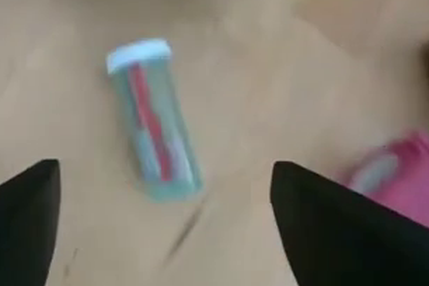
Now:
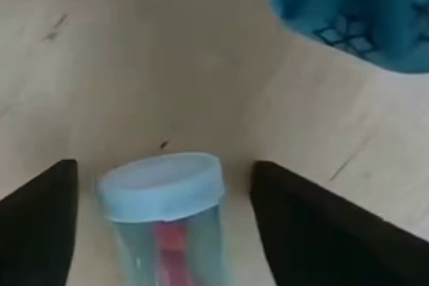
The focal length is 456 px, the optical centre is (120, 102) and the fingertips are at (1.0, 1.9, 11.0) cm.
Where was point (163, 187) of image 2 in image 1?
[138, 45]
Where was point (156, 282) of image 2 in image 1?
[137, 112]
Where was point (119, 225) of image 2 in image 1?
[113, 76]
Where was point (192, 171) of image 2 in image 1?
[151, 40]
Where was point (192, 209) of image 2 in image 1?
[153, 56]
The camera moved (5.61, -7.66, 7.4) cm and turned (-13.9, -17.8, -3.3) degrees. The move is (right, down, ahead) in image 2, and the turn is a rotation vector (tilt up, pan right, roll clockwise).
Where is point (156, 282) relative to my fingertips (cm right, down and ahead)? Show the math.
Match in image 1: (137, 112)
Lens distortion: small
With the camera's turn undone = (137, 112) rotated by (13.9, 17.8, 3.3) degrees = (291, 1)
Disparity in y = 1 − 282 = -281 px
Pixels from centre = 1 − 102 = -101 px
Depth = (focal length × move down − pixels from centre × move ahead) ÷ disparity = (456 × (-7.66) − (-101) × 7.4) ÷ (-281) = (-3492.96 − (-747.4)) ÷ (-281) = -2745.56 ÷ (-281) = 9.8 cm
Right of the camera = (x − centre x) × depth ÷ focal length = (156 − 120) × 9.8 ÷ 456 = 0.8 cm
Down from the camera = (y − centre y) × depth ÷ focal length = (282 − 102) × 9.8 ÷ 456 = 3.9 cm
From the fingertips = (right, down, depth) − fingertips = (0.8, 3.9, 9.8) − (1.0, 1.9, 11.0) = (-0.2, 2.0, -1.2) cm
If I closed now, would that point be between the fingertips? maybe
